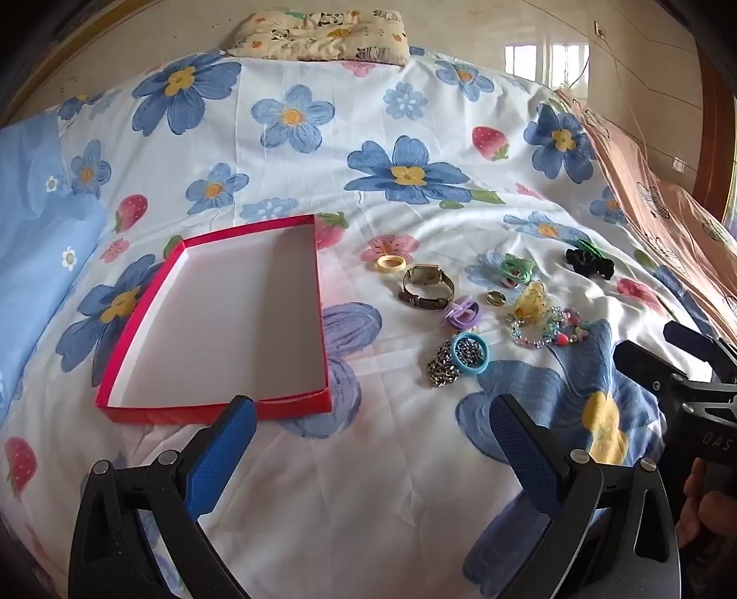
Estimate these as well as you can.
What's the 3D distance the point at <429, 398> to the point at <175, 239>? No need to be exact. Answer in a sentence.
The point at <175, 239> lies at a distance from the point at <429, 398> of about 0.51 m.
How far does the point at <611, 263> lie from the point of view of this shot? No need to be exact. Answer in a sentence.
The z-distance from the camera to the point at <611, 263> is 0.30 m.
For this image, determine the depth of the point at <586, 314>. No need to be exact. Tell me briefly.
The depth of the point at <586, 314> is 0.26 m.
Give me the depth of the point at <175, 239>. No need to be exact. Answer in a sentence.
The distance between the camera and the point at <175, 239> comes out to 0.43 m.
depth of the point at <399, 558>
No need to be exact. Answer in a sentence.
Measured from the camera, the point at <399, 558> is 0.11 m away.
